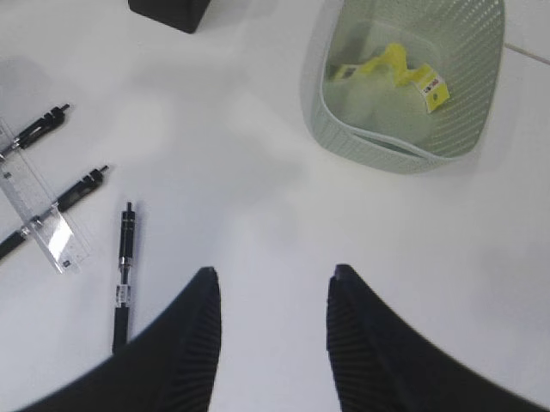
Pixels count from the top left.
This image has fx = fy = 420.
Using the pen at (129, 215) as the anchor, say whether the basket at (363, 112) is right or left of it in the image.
Right.
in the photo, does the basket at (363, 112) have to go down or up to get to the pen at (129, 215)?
Down.
